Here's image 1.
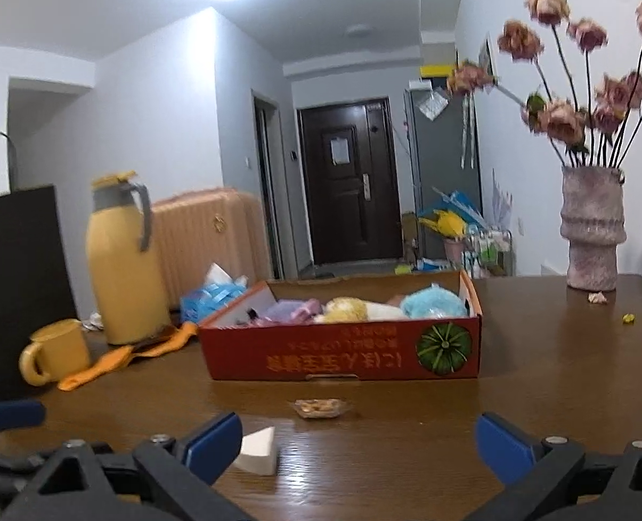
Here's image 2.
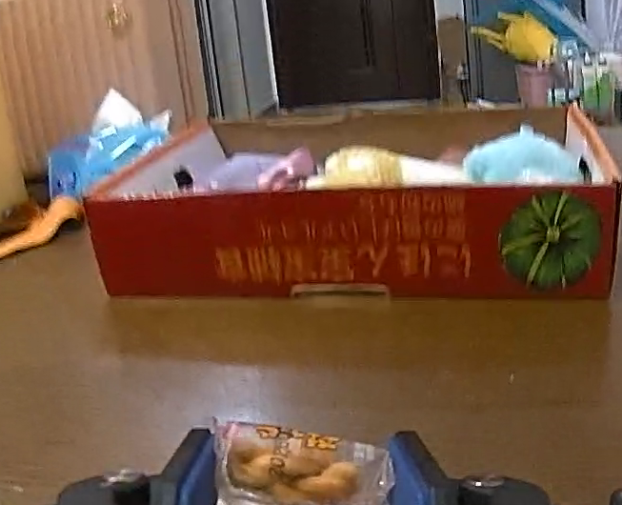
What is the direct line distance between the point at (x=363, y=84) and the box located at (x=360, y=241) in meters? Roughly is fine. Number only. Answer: 4.8
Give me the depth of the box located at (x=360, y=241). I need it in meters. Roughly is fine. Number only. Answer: 0.4
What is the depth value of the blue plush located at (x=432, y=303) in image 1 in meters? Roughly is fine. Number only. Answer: 0.5
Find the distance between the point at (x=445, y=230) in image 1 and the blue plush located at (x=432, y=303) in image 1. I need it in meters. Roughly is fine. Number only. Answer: 2.5
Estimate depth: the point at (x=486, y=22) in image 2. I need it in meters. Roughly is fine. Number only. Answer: 3.0
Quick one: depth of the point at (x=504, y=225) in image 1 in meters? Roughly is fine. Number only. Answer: 2.3
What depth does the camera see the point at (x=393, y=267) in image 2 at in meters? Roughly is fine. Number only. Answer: 0.4
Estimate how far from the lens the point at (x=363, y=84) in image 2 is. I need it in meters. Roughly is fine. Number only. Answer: 5.0
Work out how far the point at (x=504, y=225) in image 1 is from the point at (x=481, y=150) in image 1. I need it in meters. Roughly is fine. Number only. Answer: 0.9
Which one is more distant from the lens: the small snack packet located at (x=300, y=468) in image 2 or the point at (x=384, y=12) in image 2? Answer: point at (x=384, y=12) in image 2
